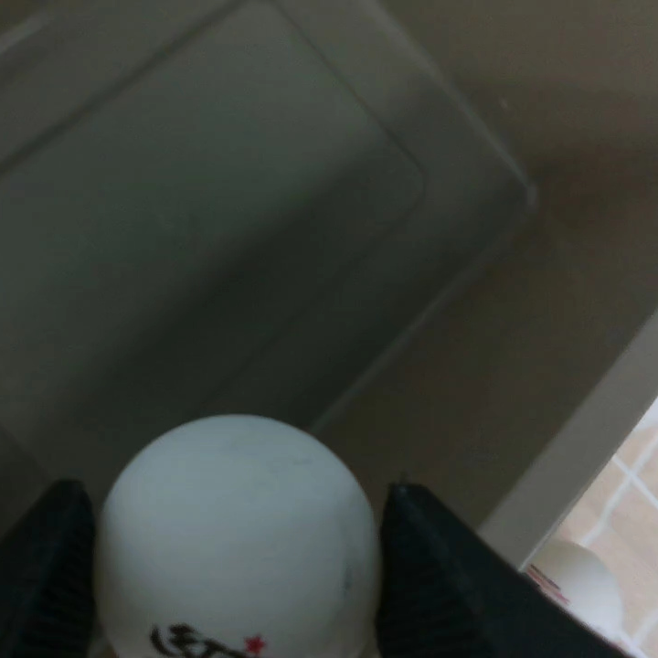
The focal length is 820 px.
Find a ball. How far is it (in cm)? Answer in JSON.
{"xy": [237, 567], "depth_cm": 9.8}
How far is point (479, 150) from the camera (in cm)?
32.5
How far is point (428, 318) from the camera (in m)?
0.301
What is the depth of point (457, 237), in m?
0.313
